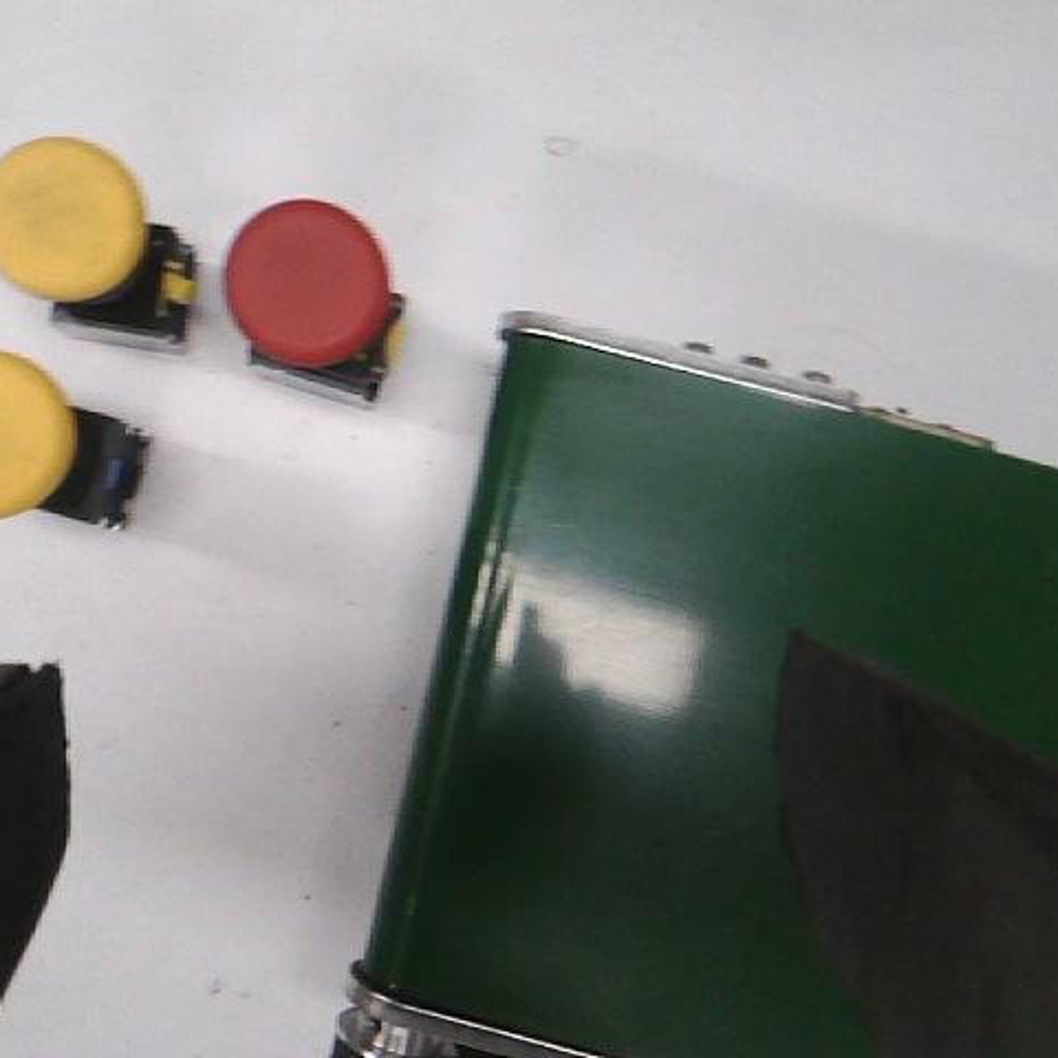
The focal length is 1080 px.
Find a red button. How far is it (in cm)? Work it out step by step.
Position in the image: (309, 274)
Edges: (270, 208), (345, 357)
Apparent span = √((345 − 270)² + (357 − 208)²) = 167 px
Physical span ≈ 3.9 cm
Distance = focal length × physical span / apparent span = 1080 × 3.9 / 167 = 25.2 cm
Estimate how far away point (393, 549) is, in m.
0.313
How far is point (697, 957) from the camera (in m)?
0.237
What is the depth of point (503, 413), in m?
0.252
